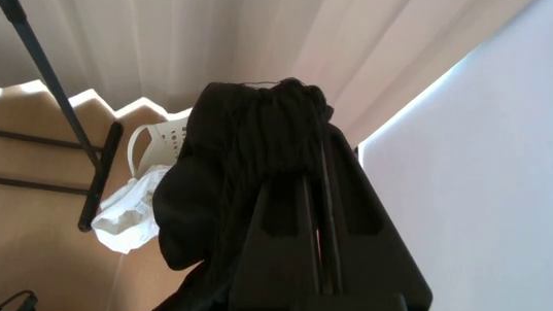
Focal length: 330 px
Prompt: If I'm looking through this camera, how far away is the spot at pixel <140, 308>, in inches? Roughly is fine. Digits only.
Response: 42

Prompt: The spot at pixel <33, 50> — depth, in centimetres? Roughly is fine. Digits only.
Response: 61

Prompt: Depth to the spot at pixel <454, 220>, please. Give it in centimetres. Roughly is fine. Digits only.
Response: 85

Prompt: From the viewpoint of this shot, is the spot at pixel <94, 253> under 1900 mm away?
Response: Yes.

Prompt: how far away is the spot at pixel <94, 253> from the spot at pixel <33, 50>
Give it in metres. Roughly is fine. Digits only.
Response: 0.72

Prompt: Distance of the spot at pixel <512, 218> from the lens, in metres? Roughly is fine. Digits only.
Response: 0.69

